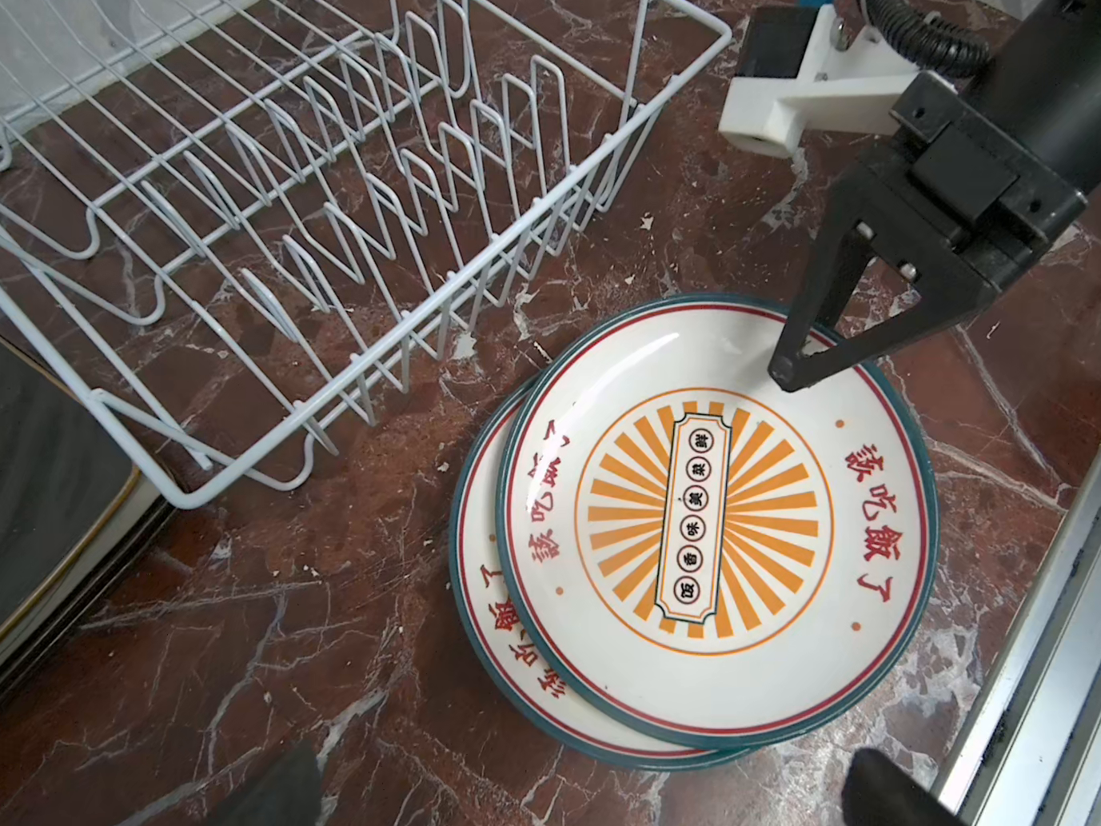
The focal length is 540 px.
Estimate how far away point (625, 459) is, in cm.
28.3
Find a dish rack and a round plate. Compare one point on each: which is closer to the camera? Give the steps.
Dish rack: at (297, 177), depth ≈ 38.6 cm
Round plate: at (719, 537), depth ≈ 26.9 cm
Compare the depths: 26.9 < 38.6
Answer: round plate
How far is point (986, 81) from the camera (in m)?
0.19
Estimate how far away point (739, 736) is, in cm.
22.7
